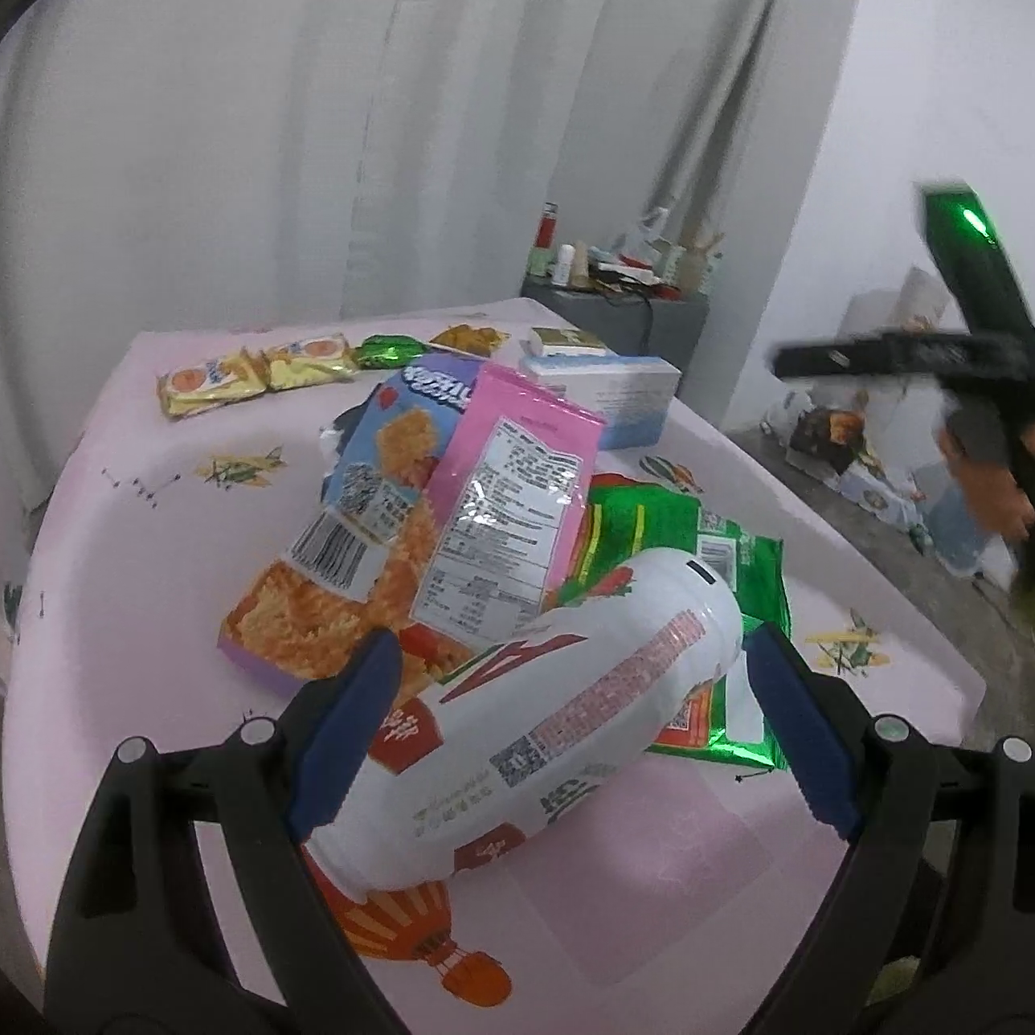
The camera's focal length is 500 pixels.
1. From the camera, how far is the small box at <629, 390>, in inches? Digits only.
14.1
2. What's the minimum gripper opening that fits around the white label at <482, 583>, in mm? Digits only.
51
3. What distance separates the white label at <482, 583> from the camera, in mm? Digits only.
219
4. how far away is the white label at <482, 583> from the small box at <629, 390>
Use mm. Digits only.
200
